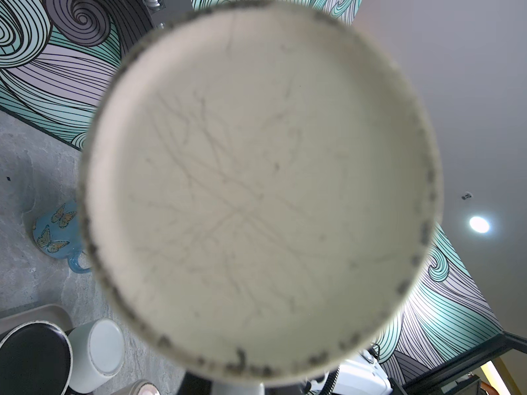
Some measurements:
1. Suppose the robot wants the small white mug at 97,340 to leave its view as fast as possible. Should it rotate the camera left or right?
right
2. Which way does the small white mug at 97,340 travel if it's shoved inward, toward the photo's middle, right or left?
right
3. Annotating this image, I draw a line starting at the gripper and ending at the blue butterfly mug at 55,226. Does it head right or left?
left
4. If this photo were cropped to just its right half, would most of the blue butterfly mug at 55,226 survive the crop?
no
